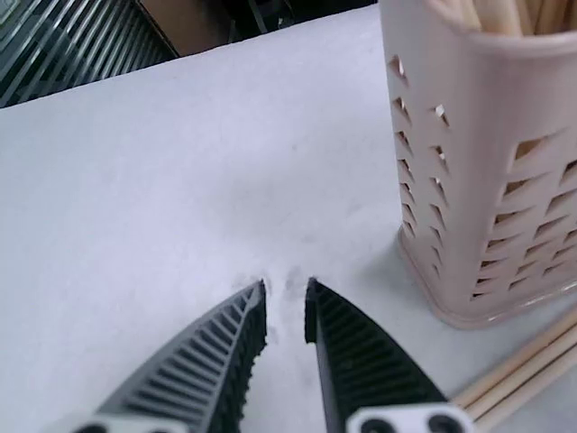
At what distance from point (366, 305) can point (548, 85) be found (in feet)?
0.520

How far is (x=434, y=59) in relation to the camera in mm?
108

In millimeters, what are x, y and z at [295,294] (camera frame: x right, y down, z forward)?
(4, 46, 243)

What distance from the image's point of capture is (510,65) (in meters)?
0.088

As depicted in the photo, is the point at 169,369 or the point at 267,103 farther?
the point at 267,103

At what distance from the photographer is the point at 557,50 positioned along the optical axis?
82mm

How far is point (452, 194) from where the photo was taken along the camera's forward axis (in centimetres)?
13.7

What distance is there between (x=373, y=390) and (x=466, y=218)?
0.078 metres

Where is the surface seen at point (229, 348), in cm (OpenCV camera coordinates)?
(-1.5, 3.2, 10.0)

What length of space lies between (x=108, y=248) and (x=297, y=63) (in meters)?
0.229

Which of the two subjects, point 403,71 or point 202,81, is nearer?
point 403,71

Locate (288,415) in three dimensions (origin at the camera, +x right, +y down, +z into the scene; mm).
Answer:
(0, 100, 206)

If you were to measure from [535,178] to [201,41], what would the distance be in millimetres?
1265

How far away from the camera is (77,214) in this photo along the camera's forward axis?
1.122ft

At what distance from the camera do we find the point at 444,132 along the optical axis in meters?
0.122

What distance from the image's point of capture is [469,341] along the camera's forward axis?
0.201m

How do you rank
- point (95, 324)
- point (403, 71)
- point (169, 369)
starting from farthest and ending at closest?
point (95, 324), point (403, 71), point (169, 369)

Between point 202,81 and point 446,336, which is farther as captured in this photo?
point 202,81

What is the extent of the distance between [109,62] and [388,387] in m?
0.948

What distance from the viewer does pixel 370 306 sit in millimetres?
226

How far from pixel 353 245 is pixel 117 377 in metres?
0.163

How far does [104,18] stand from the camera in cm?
86.3

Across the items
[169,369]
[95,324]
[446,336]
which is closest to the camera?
[169,369]
